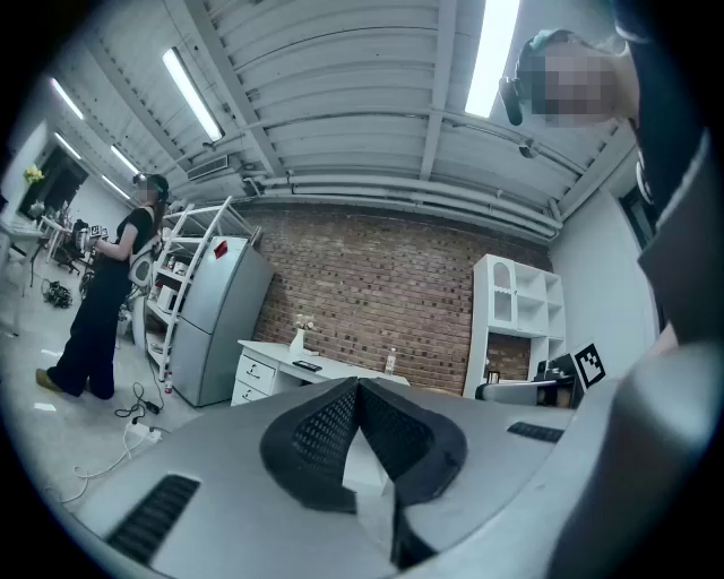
**Question:** Depth to the spot at (281, 172), please. I need it in m. A rough figure will do.
**Answer:** 2.1 m.

**Question:** Can you measure the spot at (281, 172) to the spot at (268, 191)? I need it in m. A rough figure will do.
**Answer:** 0.4 m.

**Question:** need distance the spot at (422, 171) to the spot at (421, 302)
I need it in m. A rough figure will do.
**Answer:** 1.4 m.

**Question:** The spot at (385, 408) nearer to the lens than the spot at (372, 339)? (Y/N)
**Answer:** Y.

**Question:** Is the spot at (372, 422) or is the spot at (268, 191) the farther one from the camera?
**Answer:** The spot at (268, 191).

**Question:** does the spot at (421, 302) exceed 0.9 m in distance from the camera
(Y/N)
**Answer:** Y.

